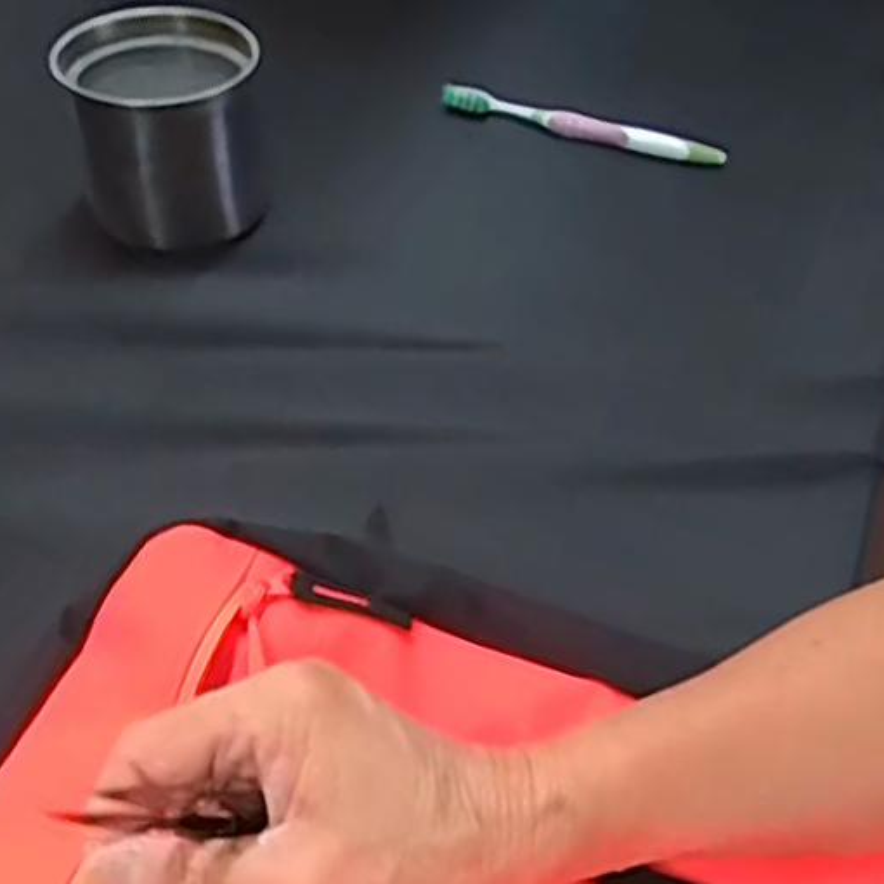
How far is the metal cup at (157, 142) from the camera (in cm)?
58.6
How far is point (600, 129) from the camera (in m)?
0.68
